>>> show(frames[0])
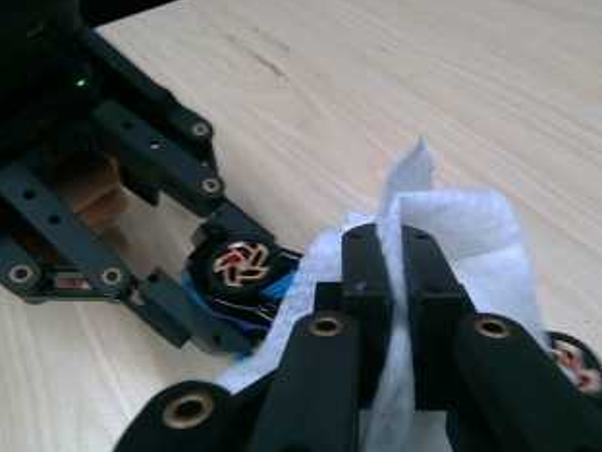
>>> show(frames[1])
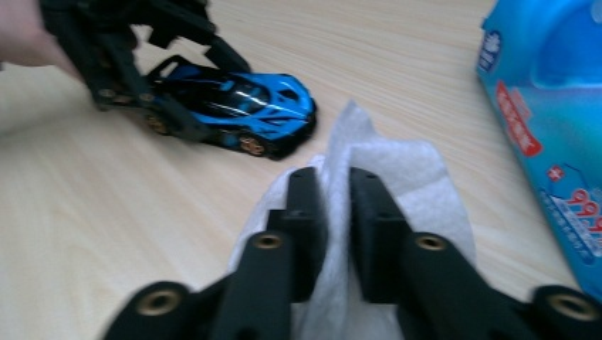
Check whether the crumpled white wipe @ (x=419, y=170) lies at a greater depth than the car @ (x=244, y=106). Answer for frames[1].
no
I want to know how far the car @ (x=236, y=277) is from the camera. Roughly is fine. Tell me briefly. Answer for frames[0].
The car @ (x=236, y=277) appears at a camera distance of 147 mm.
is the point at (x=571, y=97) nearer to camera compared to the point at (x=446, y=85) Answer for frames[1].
yes
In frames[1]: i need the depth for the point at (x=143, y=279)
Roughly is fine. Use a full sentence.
The z-distance from the camera to the point at (x=143, y=279) is 167 mm.
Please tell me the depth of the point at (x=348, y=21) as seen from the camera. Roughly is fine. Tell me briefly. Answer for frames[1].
The depth of the point at (x=348, y=21) is 349 mm.
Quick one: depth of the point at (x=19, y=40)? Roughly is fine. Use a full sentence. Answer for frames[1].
From the look of it, the point at (x=19, y=40) is 201 mm from the camera.
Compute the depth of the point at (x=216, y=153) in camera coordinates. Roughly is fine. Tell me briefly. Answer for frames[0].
The depth at the point at (x=216, y=153) is 271 mm.
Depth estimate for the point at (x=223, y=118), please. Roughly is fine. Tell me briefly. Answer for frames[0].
The point at (x=223, y=118) is at a depth of 295 mm.
